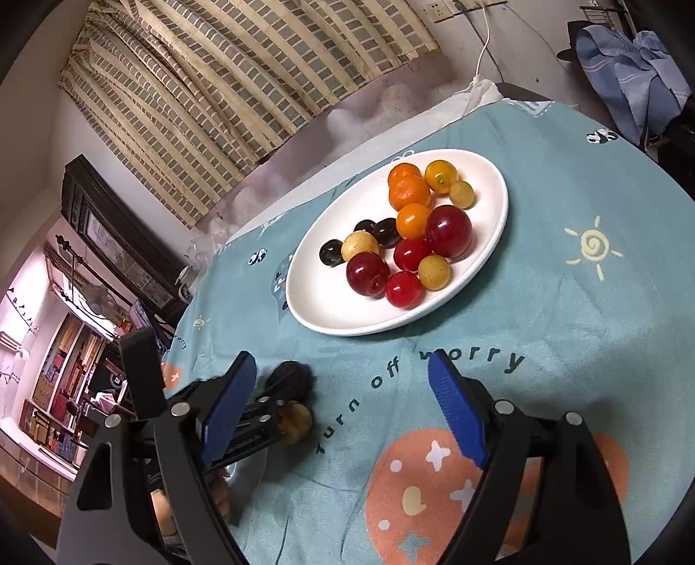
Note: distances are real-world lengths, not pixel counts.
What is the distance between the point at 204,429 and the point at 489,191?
26.1 centimetres

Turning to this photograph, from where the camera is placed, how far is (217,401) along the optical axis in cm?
7.6

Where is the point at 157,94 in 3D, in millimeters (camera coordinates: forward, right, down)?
(689, -778, -789)

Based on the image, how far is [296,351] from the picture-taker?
271mm

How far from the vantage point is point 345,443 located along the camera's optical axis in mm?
172

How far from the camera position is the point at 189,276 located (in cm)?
104.3

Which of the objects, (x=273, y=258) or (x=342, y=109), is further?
(x=342, y=109)

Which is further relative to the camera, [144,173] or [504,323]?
[144,173]

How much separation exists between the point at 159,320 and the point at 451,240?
2.153 meters

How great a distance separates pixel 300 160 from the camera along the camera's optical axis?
41.47 inches

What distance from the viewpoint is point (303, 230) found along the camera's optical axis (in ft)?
1.483

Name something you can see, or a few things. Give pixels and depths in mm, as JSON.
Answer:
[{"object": "plate", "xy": [321, 304], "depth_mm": 279}]

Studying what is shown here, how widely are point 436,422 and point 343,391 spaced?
84mm

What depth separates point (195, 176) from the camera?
106.2cm

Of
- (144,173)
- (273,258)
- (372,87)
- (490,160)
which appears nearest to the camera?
(490,160)

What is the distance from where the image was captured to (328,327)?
22.0 centimetres

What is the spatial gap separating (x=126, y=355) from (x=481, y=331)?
229 mm

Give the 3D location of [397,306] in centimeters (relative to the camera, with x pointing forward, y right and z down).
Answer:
(20.0, 4.0, 1.7)
